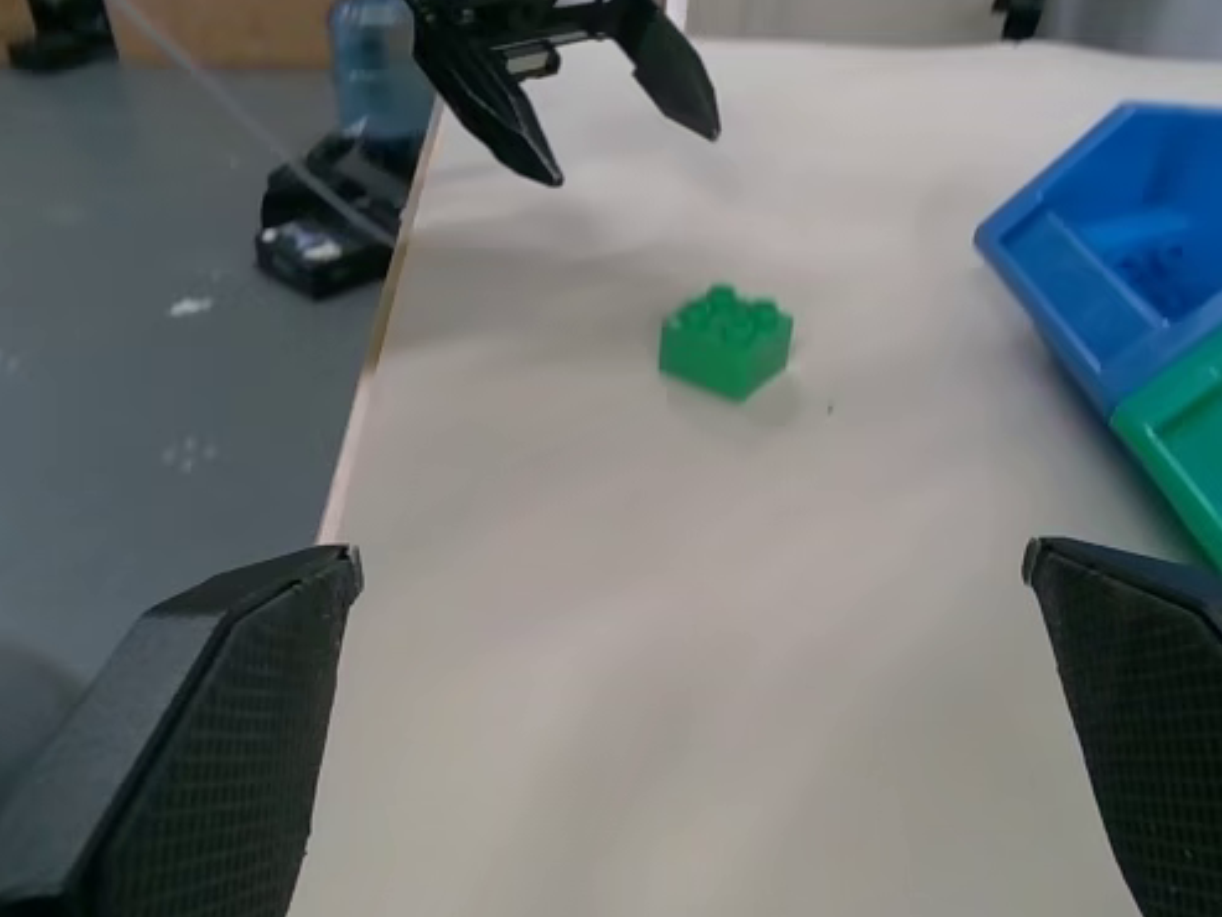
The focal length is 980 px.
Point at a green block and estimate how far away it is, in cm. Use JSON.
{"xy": [725, 343], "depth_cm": 30.5}
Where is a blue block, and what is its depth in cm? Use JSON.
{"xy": [1176, 214], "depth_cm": 35.0}
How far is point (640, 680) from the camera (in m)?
0.213
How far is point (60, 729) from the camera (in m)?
0.063
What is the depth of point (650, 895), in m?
0.174
